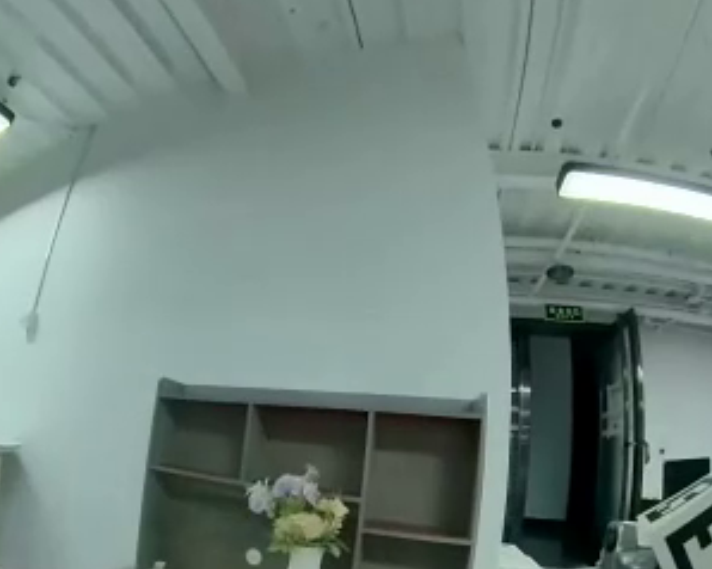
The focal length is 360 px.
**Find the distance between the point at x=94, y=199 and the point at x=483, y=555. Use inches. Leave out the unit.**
83.3

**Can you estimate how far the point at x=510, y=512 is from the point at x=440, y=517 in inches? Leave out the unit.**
118.1

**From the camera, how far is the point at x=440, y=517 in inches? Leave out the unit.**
30.1

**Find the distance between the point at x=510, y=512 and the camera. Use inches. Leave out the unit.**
117.4

